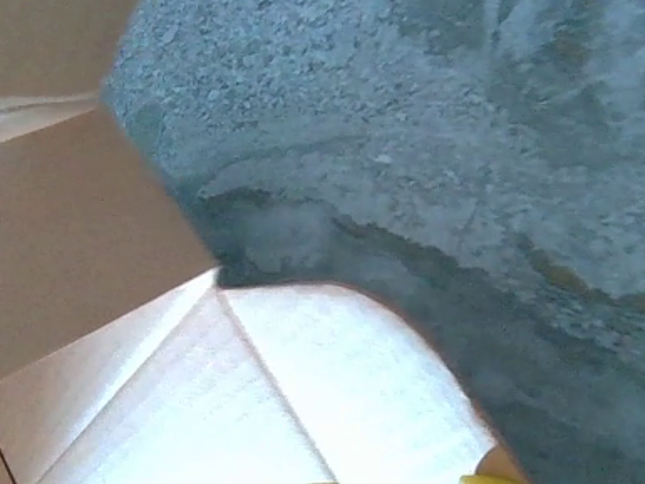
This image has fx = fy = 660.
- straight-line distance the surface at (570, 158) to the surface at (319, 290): 0.055m.
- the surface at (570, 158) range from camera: 0.113m.
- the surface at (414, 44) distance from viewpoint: 0.129m.
